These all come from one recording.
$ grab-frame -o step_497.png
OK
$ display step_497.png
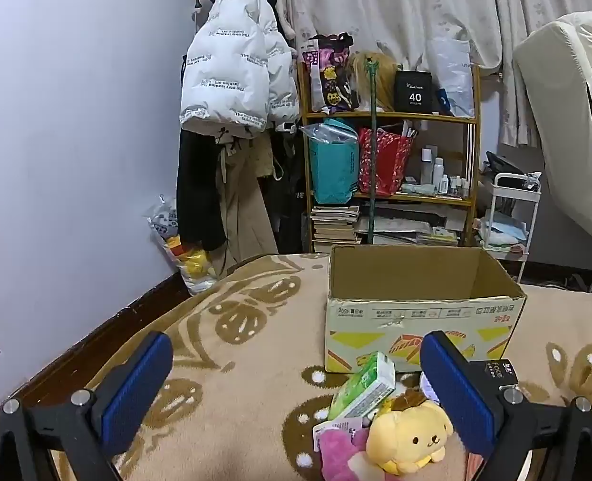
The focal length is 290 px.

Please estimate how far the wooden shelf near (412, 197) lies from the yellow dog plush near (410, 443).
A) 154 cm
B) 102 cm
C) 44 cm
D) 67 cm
B) 102 cm
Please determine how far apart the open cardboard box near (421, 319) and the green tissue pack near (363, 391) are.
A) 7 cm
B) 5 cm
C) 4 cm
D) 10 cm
D) 10 cm
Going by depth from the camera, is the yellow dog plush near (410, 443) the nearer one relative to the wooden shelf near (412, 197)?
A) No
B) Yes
B) Yes
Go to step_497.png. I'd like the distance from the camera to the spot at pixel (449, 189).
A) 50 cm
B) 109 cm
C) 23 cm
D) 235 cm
B) 109 cm
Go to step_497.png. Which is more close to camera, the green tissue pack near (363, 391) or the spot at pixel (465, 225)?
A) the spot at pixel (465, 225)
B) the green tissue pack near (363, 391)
B) the green tissue pack near (363, 391)
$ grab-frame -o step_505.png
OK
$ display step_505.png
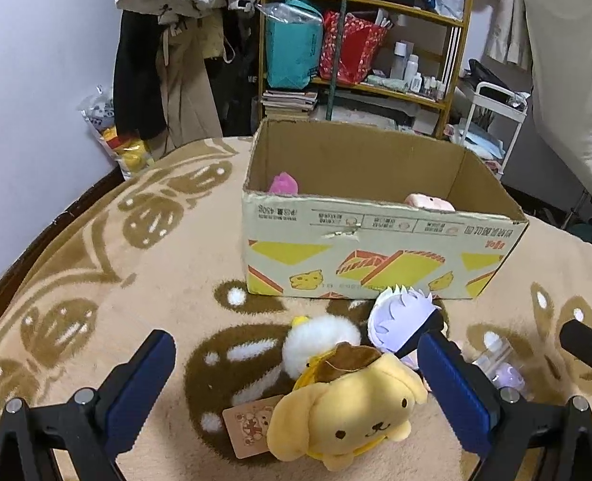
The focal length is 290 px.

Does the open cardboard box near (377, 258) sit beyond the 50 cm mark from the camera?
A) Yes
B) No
B) No
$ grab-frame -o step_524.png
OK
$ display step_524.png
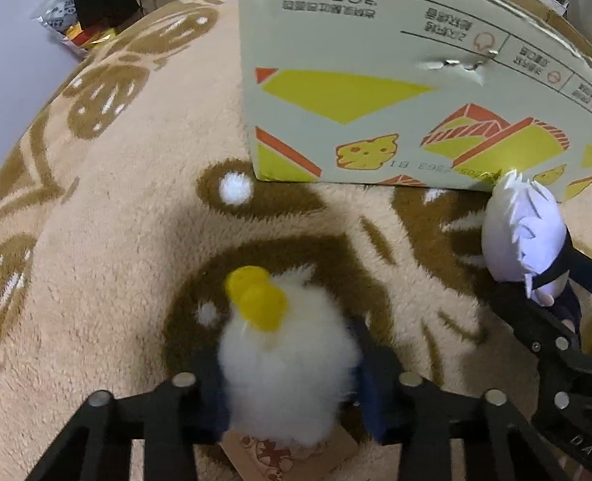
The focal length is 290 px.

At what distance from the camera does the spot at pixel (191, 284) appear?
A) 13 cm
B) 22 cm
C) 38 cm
A) 13 cm
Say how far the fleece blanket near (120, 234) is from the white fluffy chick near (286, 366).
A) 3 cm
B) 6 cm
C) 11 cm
C) 11 cm
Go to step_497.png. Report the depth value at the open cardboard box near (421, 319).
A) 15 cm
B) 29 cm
B) 29 cm
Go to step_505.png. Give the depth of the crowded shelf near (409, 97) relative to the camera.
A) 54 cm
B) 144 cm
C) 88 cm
C) 88 cm
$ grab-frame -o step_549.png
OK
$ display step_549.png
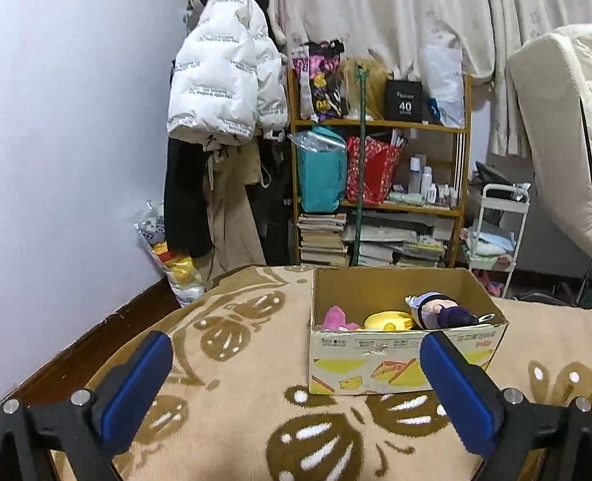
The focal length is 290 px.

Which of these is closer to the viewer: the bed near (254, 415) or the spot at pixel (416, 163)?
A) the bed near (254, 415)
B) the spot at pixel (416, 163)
A) the bed near (254, 415)
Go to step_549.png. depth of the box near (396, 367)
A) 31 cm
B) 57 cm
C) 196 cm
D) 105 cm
A) 31 cm
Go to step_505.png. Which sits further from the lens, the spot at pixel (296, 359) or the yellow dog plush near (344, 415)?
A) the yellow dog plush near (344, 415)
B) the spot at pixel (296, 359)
B) the spot at pixel (296, 359)
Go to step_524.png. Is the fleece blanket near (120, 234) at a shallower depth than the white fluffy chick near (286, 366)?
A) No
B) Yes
A) No
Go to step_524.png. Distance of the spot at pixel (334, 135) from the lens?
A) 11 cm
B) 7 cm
A) 11 cm
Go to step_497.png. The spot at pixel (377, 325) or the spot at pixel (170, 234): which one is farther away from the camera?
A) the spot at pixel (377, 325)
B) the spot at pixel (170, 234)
B) the spot at pixel (170, 234)
